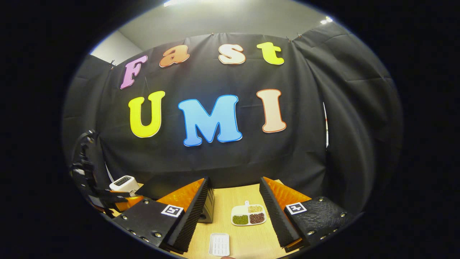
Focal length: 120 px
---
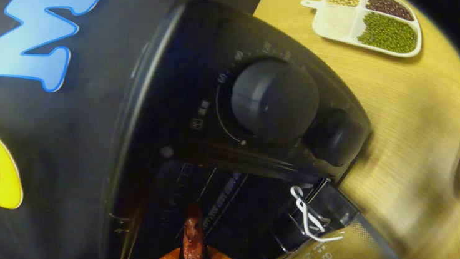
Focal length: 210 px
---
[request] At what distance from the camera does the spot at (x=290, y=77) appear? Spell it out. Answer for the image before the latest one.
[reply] sixty-five centimetres
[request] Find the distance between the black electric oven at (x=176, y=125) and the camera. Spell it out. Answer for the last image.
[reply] eight centimetres
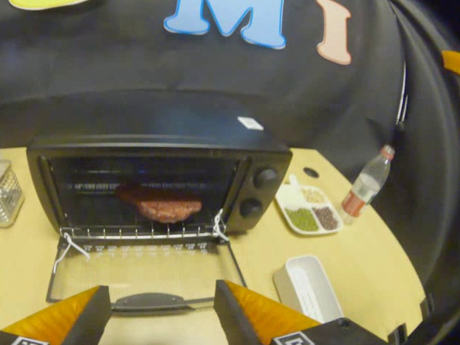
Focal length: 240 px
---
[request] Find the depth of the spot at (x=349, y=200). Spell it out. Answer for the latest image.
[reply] fifty centimetres
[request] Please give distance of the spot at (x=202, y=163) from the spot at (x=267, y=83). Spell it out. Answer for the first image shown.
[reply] seventy centimetres
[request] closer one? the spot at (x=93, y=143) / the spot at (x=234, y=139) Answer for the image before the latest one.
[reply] the spot at (x=234, y=139)
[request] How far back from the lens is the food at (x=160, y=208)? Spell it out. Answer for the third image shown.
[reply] thirty-one centimetres
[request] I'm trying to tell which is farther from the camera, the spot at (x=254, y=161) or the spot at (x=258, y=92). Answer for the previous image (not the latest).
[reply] the spot at (x=254, y=161)
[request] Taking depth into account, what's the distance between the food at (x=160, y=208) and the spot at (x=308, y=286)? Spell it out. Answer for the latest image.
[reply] twenty-nine centimetres
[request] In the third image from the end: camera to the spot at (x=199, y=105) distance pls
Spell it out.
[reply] sixty-three centimetres
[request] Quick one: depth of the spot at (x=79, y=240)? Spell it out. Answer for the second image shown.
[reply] thirty-seven centimetres
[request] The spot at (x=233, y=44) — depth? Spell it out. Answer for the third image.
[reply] fifty-two centimetres
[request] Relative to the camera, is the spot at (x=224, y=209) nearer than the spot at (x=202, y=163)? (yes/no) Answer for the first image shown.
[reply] yes
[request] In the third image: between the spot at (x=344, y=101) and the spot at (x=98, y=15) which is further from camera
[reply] the spot at (x=344, y=101)
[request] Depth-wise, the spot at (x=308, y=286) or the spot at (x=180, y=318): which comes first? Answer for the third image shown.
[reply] the spot at (x=180, y=318)
